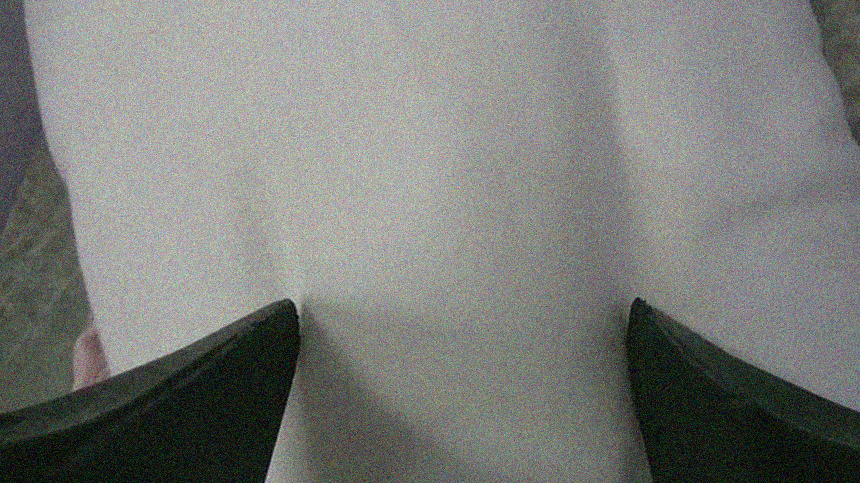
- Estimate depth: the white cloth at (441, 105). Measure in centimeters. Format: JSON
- {"estimate_cm": 15.6}
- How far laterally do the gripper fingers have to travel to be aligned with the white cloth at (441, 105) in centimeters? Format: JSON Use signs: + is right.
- {"right_cm": -0.6}
